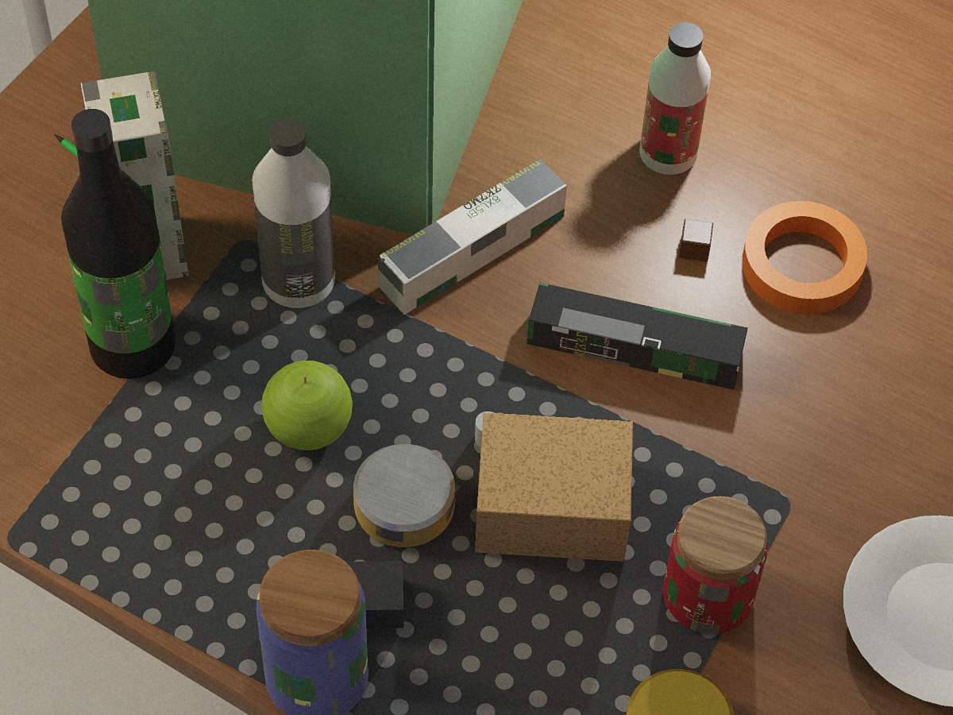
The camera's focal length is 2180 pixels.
[request] How far from the camera would you say the cube at (696, 240) is, in cm?
[reply] 198 centimeters
[request] I'd like the distance from the camera to the point at (656, 71). Use cm.
[reply] 197 centimeters
[request] Identify whichever of the bottle at (116, 258) and the point at (225, 712) lies farther from the camera.
[reply] the point at (225, 712)
[request] Quick one: depth of the jar at (715, 565), in cm?
[reply] 171 centimeters
[request] Depth of the point at (95, 349) from the viewer, in cm?
[reply] 190 centimeters
[request] What's the depth to the point at (916, 382), in cm?
[reply] 193 centimeters
